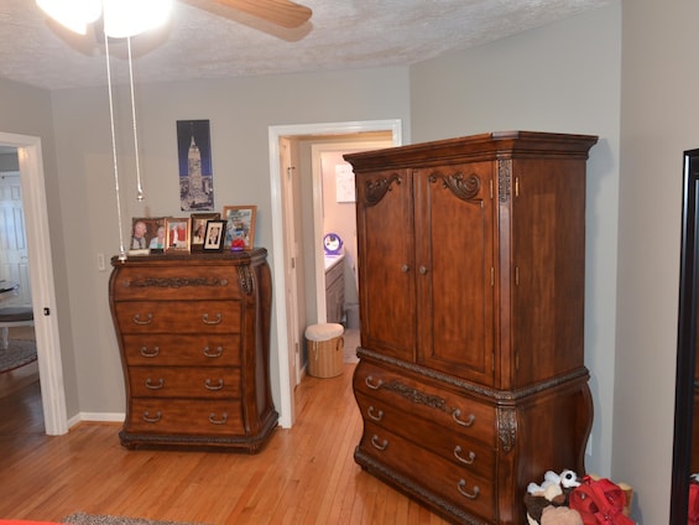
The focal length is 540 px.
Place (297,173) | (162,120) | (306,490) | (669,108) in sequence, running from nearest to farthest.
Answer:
(669,108) < (306,490) < (162,120) < (297,173)

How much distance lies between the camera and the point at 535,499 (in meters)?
2.33

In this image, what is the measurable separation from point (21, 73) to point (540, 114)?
302 cm

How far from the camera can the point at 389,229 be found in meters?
2.83

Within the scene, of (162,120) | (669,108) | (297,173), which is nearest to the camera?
(669,108)

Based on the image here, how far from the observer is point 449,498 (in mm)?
2655

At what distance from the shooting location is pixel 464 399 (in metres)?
2.51

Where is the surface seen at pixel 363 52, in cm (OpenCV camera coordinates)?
(8, -119, 309)

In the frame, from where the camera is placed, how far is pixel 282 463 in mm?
3361

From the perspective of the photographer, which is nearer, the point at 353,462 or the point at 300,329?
the point at 353,462

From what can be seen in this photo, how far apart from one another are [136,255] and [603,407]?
2.82 m

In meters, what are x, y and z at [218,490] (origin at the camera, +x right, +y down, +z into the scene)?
(-0.74, 1.29, 3.06)

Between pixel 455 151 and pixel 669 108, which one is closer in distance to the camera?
pixel 669 108

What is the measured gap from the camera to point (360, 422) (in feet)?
12.9

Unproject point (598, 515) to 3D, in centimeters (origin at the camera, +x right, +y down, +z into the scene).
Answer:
(98, 100, 214)

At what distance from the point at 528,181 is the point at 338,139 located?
9.36 ft

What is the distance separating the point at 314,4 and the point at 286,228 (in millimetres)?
1938

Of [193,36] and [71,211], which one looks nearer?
[193,36]

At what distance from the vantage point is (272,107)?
3.61 meters

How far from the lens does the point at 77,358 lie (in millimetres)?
4008

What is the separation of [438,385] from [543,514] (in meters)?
0.70

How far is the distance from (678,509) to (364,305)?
5.87 feet

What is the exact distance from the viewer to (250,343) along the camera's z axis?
343 cm
